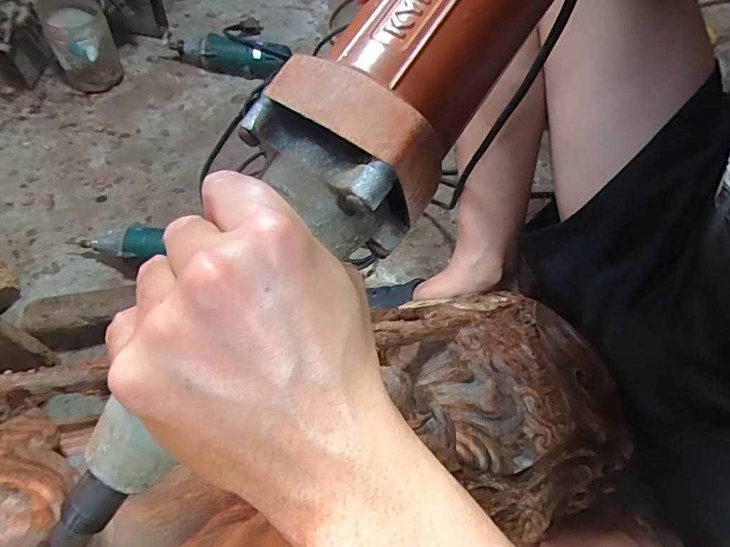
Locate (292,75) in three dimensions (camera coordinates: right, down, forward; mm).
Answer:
(-26, -71, 169)

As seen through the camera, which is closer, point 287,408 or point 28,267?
point 287,408

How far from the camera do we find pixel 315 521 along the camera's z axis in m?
0.146

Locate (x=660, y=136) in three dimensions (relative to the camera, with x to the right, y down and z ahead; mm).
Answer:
(232, -108, 389)

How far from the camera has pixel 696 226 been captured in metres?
0.379

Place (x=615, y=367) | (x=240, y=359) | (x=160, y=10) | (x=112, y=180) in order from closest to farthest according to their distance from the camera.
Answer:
(x=240, y=359), (x=615, y=367), (x=112, y=180), (x=160, y=10)

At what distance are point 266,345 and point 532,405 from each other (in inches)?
10.56

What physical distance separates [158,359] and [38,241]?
64.8 centimetres

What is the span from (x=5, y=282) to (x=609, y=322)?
2.254 feet

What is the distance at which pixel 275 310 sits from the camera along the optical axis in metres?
0.140

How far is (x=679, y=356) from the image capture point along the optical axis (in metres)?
0.386

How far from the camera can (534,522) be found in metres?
0.321

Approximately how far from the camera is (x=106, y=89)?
81.5 centimetres

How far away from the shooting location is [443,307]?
1.337 feet

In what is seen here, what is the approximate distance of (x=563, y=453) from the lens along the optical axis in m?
0.357

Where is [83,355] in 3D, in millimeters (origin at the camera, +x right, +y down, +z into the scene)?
(-345, 101, 558)

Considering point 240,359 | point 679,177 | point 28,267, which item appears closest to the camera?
point 240,359

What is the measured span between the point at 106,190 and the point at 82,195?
1.37 inches

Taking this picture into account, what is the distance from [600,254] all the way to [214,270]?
0.390 metres

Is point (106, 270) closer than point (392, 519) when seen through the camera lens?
No

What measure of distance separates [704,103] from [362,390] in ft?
1.305

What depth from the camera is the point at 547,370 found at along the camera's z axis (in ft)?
1.251
